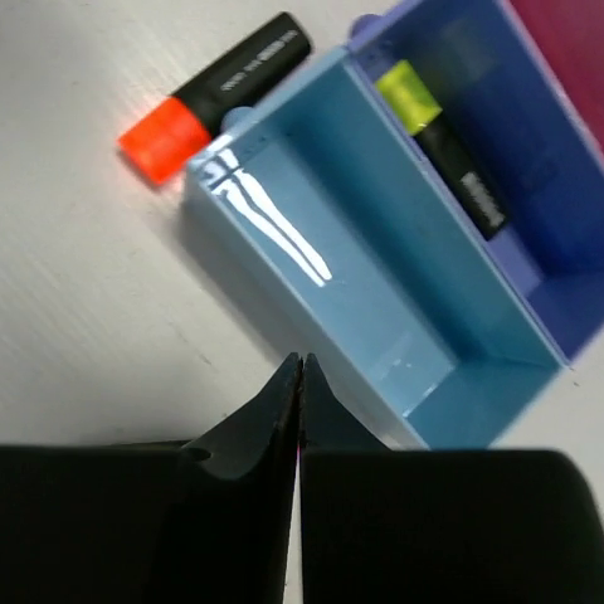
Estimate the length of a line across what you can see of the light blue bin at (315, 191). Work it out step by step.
Real size ≈ 16.6 cm
Edge pixels: (253, 111), (499, 432)
Size in the image = √((499 - 253)² + (432 - 111)²) = 404 px
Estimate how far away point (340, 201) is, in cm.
25.6
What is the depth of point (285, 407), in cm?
10.1
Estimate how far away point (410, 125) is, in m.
0.253
